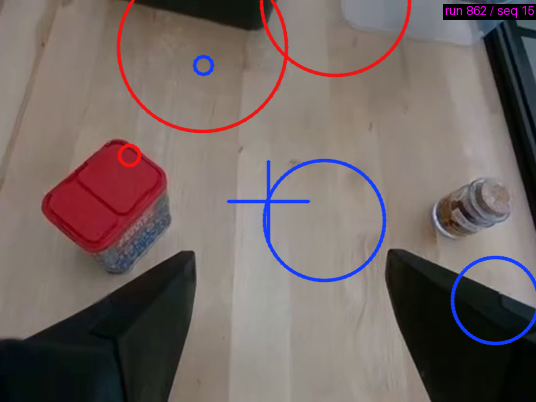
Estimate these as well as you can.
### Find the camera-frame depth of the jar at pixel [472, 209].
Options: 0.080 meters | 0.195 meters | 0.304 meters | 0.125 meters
0.304 meters

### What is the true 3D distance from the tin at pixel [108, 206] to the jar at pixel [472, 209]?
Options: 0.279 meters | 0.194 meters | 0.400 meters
0.279 meters

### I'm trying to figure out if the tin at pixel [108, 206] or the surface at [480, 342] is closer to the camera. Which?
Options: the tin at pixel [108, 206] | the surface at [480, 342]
the surface at [480, 342]

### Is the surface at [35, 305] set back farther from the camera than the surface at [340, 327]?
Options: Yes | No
No

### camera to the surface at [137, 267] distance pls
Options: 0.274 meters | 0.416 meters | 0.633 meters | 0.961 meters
0.274 meters

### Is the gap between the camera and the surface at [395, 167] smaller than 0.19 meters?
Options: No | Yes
No

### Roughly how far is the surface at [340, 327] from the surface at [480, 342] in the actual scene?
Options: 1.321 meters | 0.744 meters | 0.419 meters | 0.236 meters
0.236 meters

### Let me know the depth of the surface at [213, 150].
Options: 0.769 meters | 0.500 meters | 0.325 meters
0.325 meters

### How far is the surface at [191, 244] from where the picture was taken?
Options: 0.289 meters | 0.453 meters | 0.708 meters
0.289 meters

